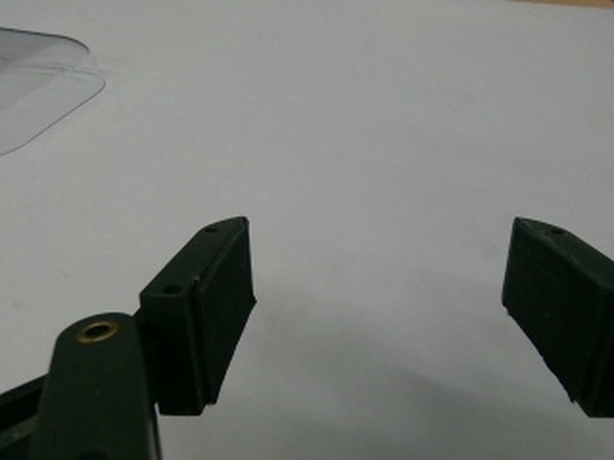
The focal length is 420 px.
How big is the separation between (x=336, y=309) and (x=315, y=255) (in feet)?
0.08

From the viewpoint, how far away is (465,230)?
157 mm

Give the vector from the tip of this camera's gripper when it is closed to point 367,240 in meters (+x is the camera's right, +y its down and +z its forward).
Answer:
(0.005, -0.002, 0.047)

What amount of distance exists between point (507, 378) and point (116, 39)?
1.068ft

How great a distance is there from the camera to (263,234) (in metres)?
0.17

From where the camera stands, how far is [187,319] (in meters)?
0.07

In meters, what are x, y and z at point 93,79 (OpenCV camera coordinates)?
(-0.130, -0.092, 0.266)

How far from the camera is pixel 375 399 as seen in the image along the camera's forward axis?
0.385 feet

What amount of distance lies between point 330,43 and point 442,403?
244mm

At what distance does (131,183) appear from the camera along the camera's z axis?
7.62 inches

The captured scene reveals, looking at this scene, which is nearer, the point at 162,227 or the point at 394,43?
the point at 162,227

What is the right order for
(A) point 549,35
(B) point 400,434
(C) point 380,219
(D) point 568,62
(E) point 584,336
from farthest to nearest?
(A) point 549,35, (D) point 568,62, (C) point 380,219, (B) point 400,434, (E) point 584,336

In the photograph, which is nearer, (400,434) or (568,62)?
(400,434)

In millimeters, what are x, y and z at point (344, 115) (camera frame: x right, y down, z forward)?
(20, -60, 218)

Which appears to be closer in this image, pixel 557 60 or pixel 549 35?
pixel 557 60

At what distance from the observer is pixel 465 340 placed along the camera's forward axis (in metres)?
0.13

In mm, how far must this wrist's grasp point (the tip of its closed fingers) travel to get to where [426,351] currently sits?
39

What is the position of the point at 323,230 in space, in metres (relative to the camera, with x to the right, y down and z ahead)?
(0.007, 0.000, 0.164)

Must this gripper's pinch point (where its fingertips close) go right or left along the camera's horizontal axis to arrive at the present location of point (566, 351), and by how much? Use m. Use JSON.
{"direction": "right", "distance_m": 0.030}

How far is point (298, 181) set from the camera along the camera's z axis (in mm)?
185

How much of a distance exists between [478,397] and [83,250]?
0.15 metres

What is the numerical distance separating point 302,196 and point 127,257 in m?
0.07

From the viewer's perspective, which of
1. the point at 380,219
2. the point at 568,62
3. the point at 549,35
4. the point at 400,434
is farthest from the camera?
the point at 549,35

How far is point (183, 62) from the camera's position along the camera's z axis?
27.5 cm

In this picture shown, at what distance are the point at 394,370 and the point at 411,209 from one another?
0.07 metres

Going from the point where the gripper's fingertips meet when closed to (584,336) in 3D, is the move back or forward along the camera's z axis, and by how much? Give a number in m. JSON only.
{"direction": "back", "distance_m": 0.042}

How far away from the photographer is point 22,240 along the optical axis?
0.569ft
